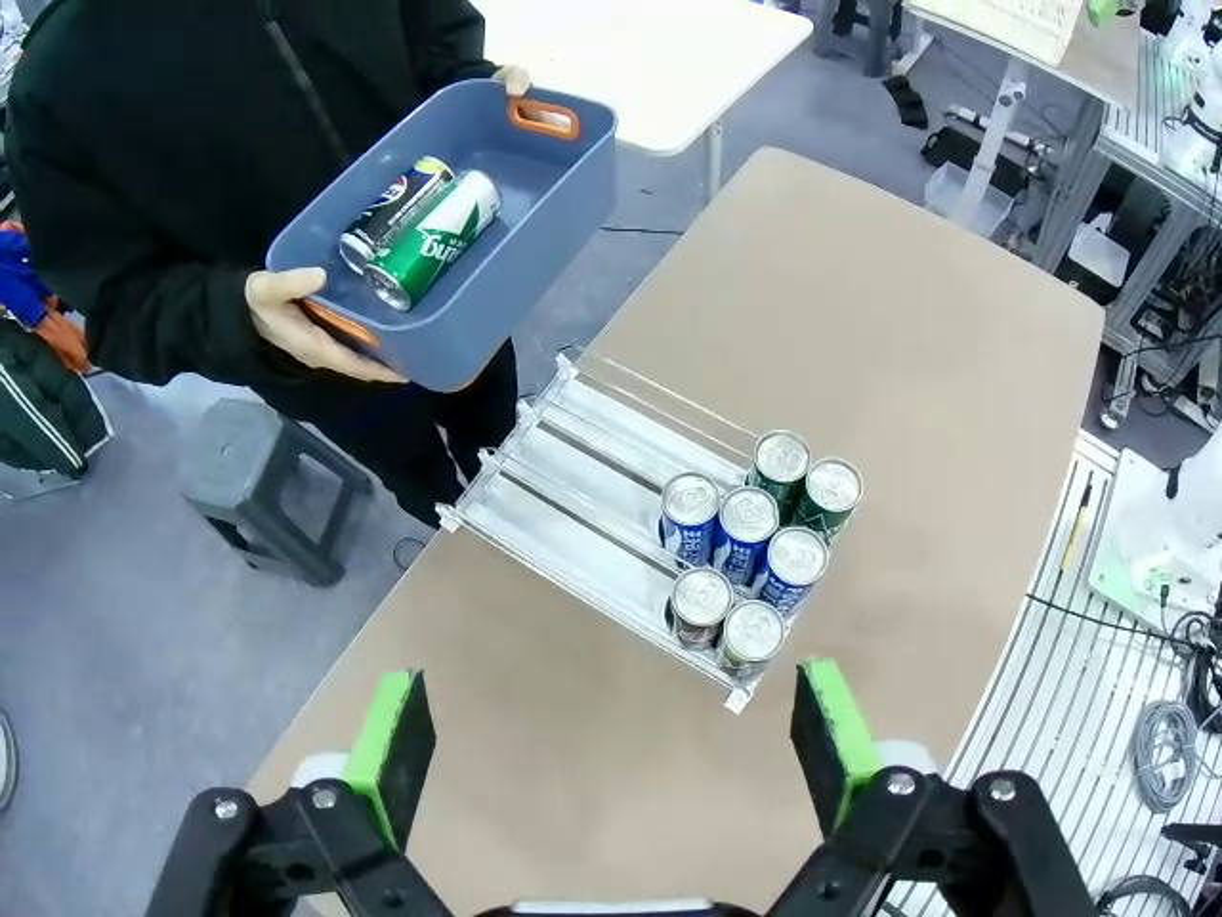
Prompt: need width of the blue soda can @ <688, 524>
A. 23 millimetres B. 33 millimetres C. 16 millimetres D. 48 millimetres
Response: D.

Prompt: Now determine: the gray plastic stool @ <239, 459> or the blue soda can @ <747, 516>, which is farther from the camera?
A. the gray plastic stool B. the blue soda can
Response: A.

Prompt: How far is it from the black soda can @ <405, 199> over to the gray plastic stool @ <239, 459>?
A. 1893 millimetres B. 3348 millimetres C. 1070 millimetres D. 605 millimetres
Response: C.

